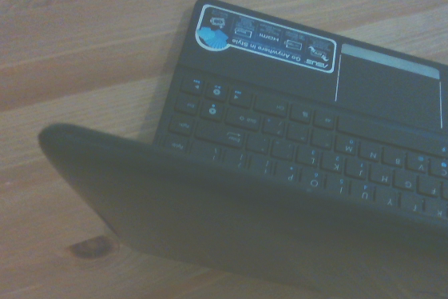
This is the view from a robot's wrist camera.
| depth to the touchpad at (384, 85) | 37.1 cm |
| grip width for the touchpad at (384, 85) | 8.2 cm |
